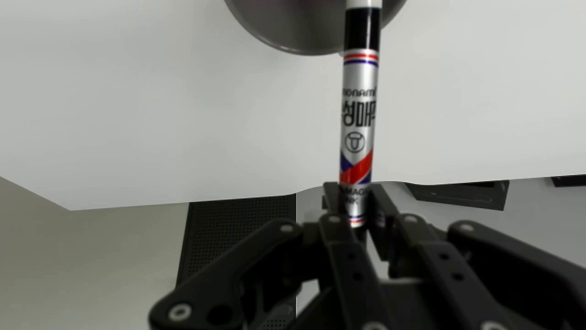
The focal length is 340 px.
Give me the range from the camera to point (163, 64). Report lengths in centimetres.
36 centimeters
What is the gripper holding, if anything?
a marker pen
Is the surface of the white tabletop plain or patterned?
Plain
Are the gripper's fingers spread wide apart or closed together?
The gripper's fingers are closed together.
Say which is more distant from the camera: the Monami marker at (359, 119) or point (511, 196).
point (511, 196)
